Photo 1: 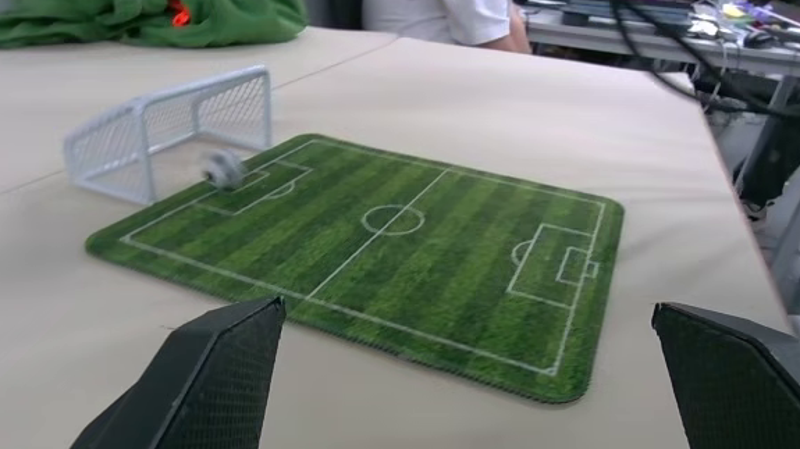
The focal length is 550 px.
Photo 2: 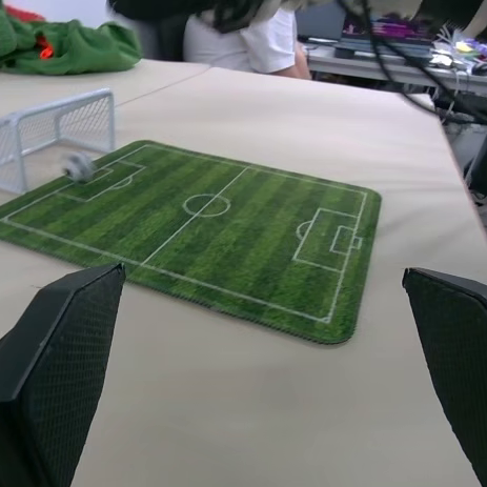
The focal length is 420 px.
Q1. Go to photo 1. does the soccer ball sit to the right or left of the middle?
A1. Left.

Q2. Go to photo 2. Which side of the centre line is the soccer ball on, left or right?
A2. Left.

